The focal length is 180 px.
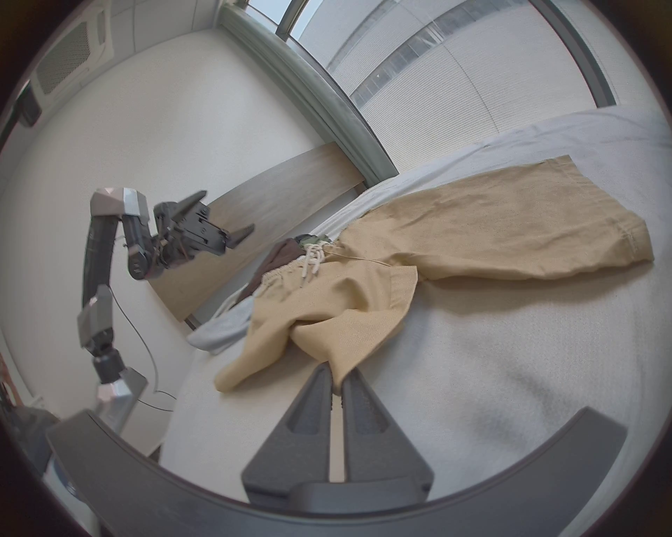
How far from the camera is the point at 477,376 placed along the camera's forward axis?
69mm

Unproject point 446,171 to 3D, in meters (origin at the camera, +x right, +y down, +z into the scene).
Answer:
(0.306, -0.270, 0.416)

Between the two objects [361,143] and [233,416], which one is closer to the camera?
[233,416]

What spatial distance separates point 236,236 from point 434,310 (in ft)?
1.024

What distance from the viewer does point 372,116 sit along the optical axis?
1013mm

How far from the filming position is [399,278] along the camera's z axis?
14.3cm

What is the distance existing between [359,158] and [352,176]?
14.1 cm

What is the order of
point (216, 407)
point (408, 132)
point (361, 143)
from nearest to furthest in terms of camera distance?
point (216, 407) → point (408, 132) → point (361, 143)

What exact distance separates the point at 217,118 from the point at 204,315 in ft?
4.146

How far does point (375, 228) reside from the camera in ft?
0.989

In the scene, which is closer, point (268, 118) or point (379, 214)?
point (379, 214)

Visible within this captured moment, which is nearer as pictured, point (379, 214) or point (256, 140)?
point (379, 214)

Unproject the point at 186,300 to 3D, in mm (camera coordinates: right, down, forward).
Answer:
(-745, 152, 739)

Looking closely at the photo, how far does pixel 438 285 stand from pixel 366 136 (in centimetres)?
128.0

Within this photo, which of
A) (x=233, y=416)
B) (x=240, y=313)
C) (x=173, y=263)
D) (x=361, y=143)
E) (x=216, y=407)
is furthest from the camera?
(x=361, y=143)

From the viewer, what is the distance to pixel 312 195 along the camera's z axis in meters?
1.102

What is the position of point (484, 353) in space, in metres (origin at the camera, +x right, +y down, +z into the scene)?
(0.081, 0.045, 0.075)

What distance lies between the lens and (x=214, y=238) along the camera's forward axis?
27.0 cm

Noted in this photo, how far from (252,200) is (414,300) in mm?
1045

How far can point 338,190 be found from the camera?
3.920ft

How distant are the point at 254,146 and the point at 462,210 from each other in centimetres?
129.0

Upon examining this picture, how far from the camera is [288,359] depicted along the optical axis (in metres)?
0.184

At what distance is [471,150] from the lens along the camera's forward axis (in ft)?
1.616
